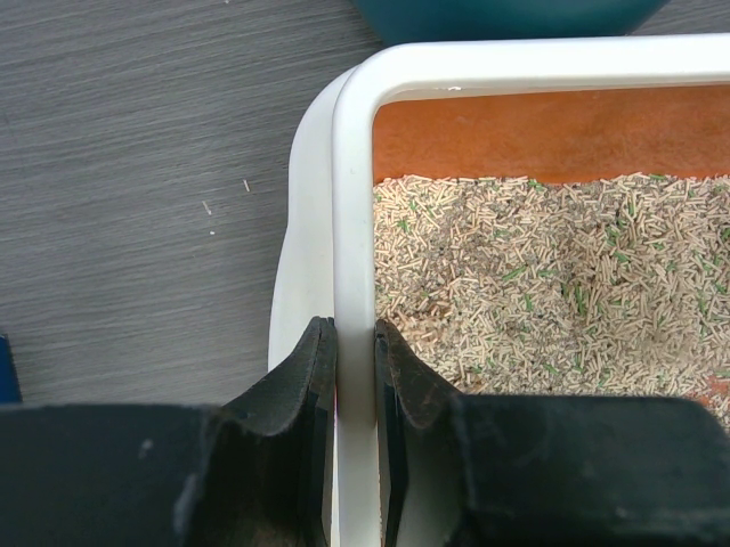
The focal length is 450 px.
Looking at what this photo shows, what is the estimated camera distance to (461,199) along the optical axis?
28.6 centimetres

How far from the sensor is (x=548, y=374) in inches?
11.18

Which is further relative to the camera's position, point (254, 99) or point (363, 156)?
point (254, 99)

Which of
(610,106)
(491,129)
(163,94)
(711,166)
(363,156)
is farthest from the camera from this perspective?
(163,94)

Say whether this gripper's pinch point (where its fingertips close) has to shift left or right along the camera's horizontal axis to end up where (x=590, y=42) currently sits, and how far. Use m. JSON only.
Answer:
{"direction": "right", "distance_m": 0.070}

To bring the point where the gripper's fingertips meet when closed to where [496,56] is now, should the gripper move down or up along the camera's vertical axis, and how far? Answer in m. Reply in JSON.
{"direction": "up", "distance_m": 0.083}

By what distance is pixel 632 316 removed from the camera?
0.286 m

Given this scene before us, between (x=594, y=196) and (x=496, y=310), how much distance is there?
0.098 metres

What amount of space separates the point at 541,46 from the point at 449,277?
16.4cm

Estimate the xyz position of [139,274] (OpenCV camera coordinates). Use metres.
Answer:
(-0.154, -0.001, 0.302)

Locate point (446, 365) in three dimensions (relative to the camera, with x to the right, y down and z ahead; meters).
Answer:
(0.050, 0.055, 0.276)

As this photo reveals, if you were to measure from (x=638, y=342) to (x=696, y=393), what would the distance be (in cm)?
5.0

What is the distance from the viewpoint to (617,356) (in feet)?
0.937

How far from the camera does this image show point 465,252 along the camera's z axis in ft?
0.930

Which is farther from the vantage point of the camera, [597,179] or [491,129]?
[597,179]

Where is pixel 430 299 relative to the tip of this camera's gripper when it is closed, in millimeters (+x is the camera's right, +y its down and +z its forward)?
(43, -4, 128)

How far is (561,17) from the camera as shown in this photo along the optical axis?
18.5 cm

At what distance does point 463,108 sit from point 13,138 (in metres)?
0.313

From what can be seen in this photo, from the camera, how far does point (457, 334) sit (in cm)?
27.8

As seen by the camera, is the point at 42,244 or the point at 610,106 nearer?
the point at 610,106

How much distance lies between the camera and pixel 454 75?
13.1 centimetres

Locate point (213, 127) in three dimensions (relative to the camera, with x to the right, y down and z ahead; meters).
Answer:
(-0.103, -0.101, 0.303)

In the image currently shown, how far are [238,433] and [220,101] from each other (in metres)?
0.308

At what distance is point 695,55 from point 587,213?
6.50 inches

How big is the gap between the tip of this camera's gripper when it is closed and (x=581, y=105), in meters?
0.124

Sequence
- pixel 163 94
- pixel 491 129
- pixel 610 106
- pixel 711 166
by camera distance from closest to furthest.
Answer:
pixel 610 106 → pixel 491 129 → pixel 711 166 → pixel 163 94

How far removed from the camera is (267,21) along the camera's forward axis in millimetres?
303
